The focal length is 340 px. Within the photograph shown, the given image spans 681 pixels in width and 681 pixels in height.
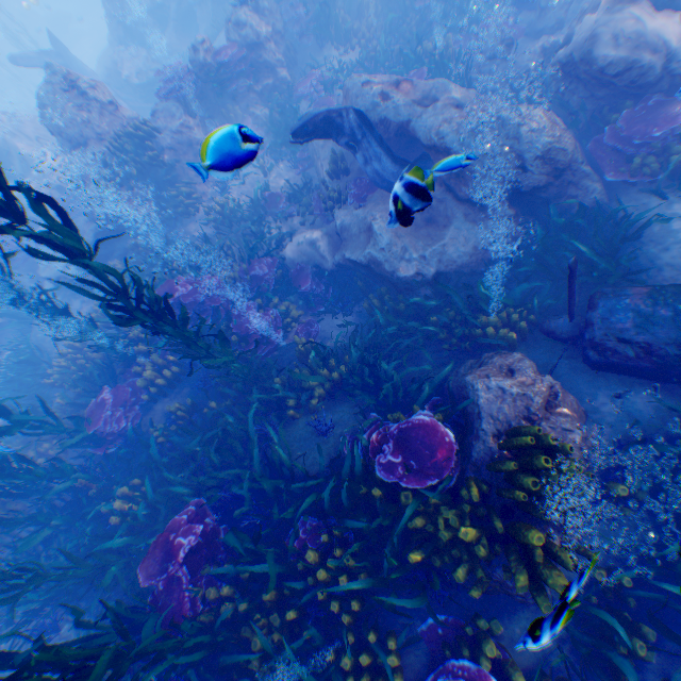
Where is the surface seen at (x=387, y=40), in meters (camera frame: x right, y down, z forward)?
(1.63, -10.31, 11.72)

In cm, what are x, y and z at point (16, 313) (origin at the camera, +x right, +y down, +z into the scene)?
(-1162, -97, 1221)

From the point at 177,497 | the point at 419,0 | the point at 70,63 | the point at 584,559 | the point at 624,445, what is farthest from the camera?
the point at 70,63

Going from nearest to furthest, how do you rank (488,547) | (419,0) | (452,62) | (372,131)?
(488,547) < (372,131) < (452,62) < (419,0)

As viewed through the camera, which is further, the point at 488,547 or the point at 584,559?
the point at 584,559

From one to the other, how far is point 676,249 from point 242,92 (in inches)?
486

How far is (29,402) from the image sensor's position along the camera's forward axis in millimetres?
9906

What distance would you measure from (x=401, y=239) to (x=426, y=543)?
19.1ft

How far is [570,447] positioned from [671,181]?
6309 mm

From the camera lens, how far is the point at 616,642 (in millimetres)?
3775

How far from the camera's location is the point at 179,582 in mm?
4738

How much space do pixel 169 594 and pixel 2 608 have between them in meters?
4.72

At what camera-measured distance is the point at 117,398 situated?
8273 mm

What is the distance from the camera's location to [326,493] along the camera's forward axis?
16.4ft

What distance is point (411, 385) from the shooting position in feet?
20.7

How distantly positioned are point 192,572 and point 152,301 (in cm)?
406

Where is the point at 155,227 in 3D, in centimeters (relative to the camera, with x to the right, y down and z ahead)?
(-601, -369, 1109)

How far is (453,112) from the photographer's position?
7.12 m

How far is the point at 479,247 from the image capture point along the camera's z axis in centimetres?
746

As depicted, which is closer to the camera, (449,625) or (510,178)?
(449,625)

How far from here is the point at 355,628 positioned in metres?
4.54

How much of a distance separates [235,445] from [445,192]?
23.2 feet

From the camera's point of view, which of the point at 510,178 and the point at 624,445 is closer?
the point at 624,445
